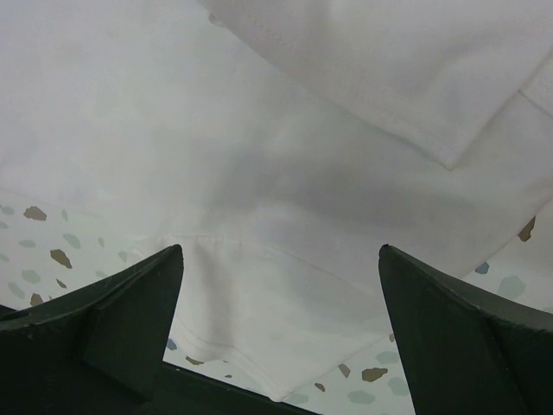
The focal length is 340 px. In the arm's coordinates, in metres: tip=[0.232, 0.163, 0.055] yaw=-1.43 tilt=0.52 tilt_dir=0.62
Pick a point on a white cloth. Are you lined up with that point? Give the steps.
White cloth: at (147, 121)
Where the gripper would land: (302, 211)
Offset right in the picture ~ -0.088 m
Offset up in the picture ~ 0.046 m
Picture right, in the arm's axes = (cos(yaw), sin(yaw)) = (cos(-1.43), sin(-1.43)) = (0.140, -0.990)
Picture up, in the arm's axes = (-sin(yaw), cos(yaw)) = (0.990, 0.140)
Move = offset right * picture right + offset up * picture up = -0.088 * (0.140, -0.990) + 0.046 * (0.990, 0.140) = (0.033, 0.094) m
Target = tip + move = (0.232, 0.163) + (0.033, 0.094) = (0.265, 0.257) m
Distance to move = sqrt(0.033**2 + 0.094**2) = 0.100 m
Lined up (within 0.02 m)? 0.100 >= 0.02, so no
